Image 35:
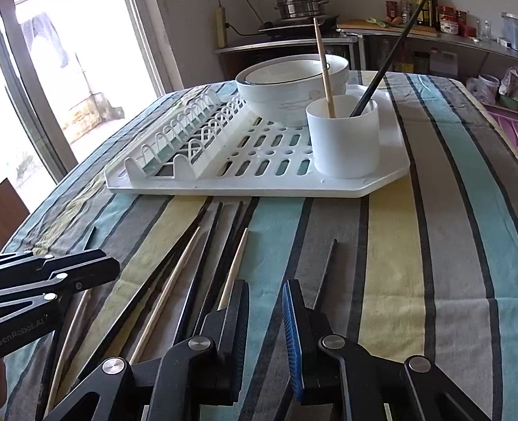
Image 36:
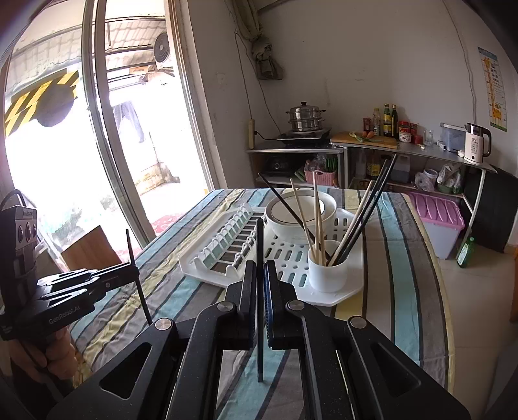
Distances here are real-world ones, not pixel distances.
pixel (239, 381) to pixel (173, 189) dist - 3395 mm
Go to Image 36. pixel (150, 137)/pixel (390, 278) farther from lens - pixel (150, 137)
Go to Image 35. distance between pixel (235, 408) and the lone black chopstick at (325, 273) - 111 mm
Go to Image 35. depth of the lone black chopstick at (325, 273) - 194 mm
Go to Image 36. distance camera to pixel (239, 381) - 202 mm
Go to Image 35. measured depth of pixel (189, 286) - 210 mm
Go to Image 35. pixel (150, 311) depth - 199 mm
